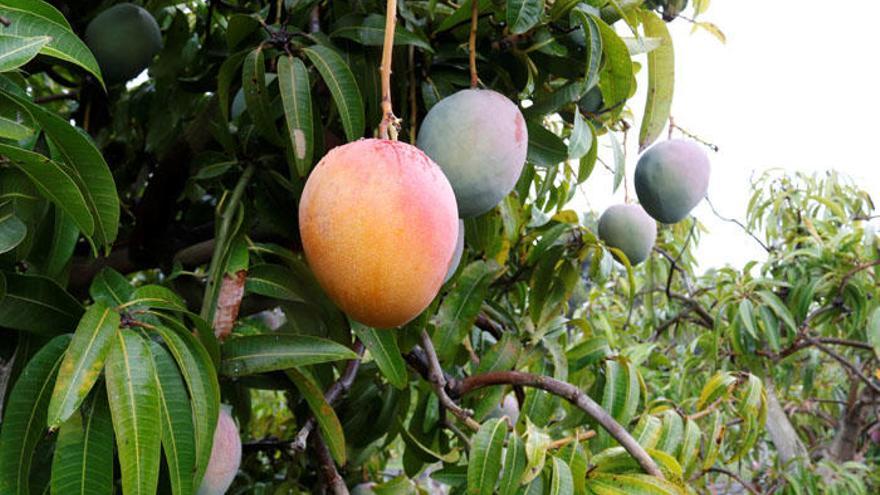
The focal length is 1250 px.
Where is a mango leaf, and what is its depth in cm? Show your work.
Position in the image: (657, 80)
Edges: (649, 145), (660, 18)
Apparent span = √((660 − 649)² + (145 − 18)²) = 127 px
Actual span ≈ 13.4 cm
Distance from the camera = focal length × actual span / apparent span = 1250 × 13.4 / 127 = 131.9 cm
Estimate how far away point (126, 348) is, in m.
1.023
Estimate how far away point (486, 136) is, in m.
1.128
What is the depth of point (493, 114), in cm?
114.7
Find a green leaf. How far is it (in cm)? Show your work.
Position in the image: (198, 389)
Edges: (182, 325), (200, 483)
Apparent span = √((200 − 182)² + (483 − 325)²) = 159 px
Actual span ≈ 13.5 cm
Distance from the camera = focal length × actual span / apparent span = 1250 × 13.5 / 159 = 106.1 cm
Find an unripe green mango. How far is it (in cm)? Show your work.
Position in the image: (476, 146)
Edges: (465, 90), (489, 209)
Apparent span = √((489 − 465)² + (209 − 90)²) = 121 px
Actual span ≈ 11.0 cm
Distance from the camera = focal length × actual span / apparent span = 1250 × 11.0 / 121 = 113.6 cm
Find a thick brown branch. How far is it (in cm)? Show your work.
Position in the image: (572, 399)
Edges: (468, 377), (662, 473)
Apparent span = √((662 − 468)² + (473 − 377)²) = 216 px
Actual span ≈ 23.4 cm
Distance from the camera = focal length × actual span / apparent span = 1250 × 23.4 / 216 = 135.4 cm
